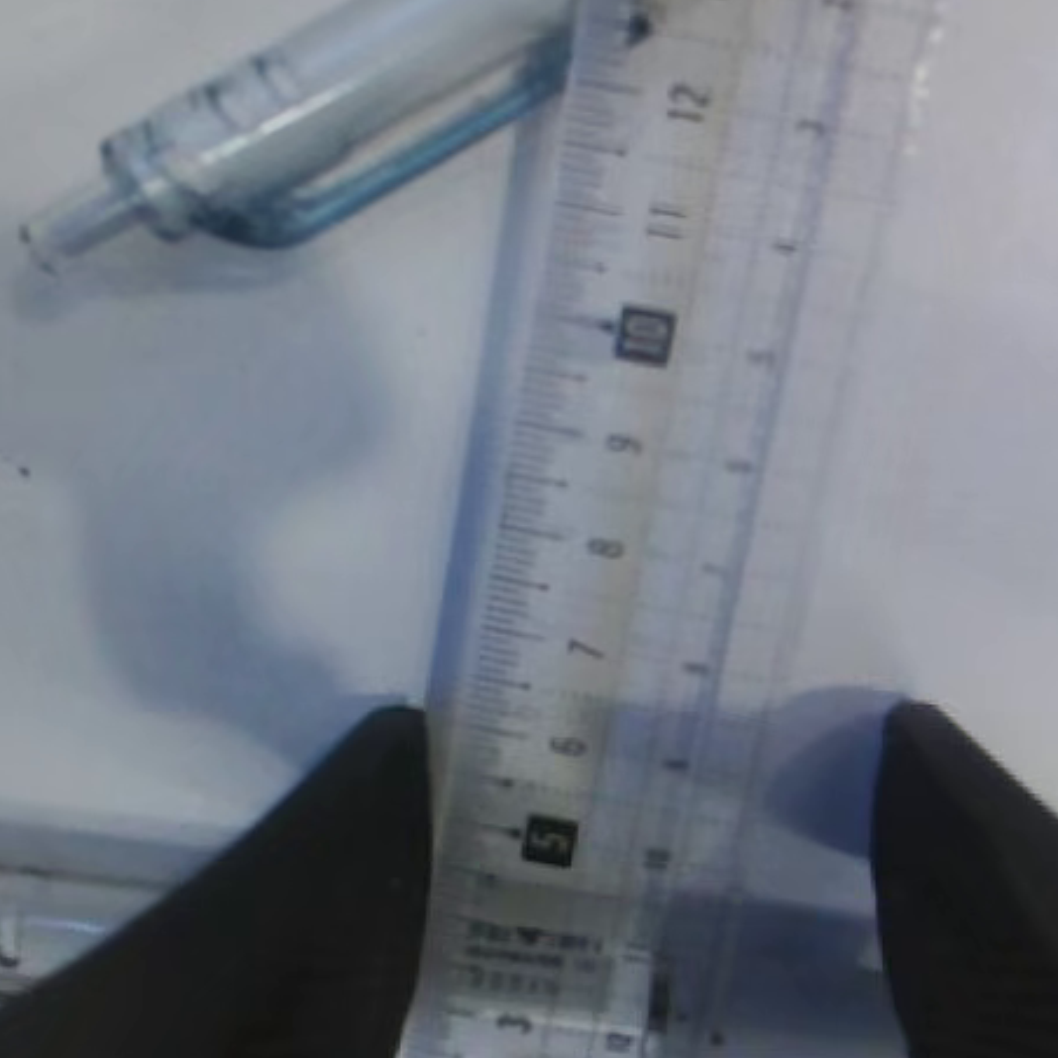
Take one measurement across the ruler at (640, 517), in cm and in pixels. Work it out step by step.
Physical span ≈ 3.5 cm
Endpoints: (466, 482), (808, 551)
Span in the image = √((808 − 466)² + (551 − 482)²) = 349 px
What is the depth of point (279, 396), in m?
0.115
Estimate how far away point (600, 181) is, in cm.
10.1
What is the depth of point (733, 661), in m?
0.110
